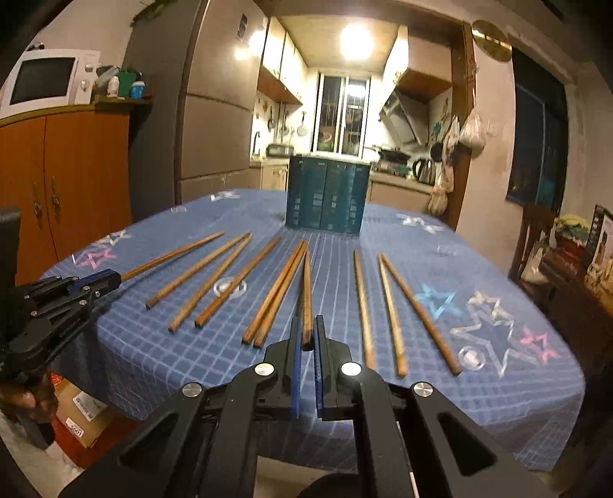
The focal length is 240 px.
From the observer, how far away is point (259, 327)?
194 millimetres

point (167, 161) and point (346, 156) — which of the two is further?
point (346, 156)

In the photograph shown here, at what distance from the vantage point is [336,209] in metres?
0.423

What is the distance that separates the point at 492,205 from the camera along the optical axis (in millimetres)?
1173

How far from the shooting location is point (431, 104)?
1.658 meters

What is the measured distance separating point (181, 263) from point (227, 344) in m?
0.165

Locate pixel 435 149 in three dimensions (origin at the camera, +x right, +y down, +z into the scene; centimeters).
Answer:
(85.7, -73.4, 126.2)

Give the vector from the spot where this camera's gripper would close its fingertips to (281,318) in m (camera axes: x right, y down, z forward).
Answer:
(-0.023, 0.016, 0.082)

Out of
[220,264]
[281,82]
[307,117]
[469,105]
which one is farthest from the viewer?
[307,117]

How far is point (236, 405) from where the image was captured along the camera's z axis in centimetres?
6.0

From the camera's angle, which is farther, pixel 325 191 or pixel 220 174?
pixel 220 174

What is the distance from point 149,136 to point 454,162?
171.2 centimetres

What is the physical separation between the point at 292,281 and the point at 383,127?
138.10 inches

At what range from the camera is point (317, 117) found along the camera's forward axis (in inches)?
123.28

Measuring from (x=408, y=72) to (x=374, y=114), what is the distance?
6.236 feet

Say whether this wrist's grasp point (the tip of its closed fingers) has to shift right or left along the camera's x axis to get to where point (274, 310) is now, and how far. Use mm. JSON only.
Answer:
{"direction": "left", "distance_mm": 30}

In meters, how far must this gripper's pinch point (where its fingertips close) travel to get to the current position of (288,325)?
0.077

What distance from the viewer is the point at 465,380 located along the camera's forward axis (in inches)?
5.64

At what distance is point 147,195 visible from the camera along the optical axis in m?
0.858

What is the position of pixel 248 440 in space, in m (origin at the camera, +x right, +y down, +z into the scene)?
(-0.015, 0.048, 0.048)

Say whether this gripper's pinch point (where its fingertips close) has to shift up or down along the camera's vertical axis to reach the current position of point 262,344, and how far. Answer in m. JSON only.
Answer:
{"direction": "down", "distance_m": 0.030}

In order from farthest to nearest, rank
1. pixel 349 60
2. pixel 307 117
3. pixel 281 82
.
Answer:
pixel 307 117
pixel 349 60
pixel 281 82

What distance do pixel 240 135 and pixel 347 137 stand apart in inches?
105.22

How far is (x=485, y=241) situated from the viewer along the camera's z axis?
1278 millimetres

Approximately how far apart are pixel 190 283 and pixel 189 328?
78mm

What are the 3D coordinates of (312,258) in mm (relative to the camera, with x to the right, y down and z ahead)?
(10, -4, 340)

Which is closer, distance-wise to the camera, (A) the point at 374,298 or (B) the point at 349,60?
(A) the point at 374,298
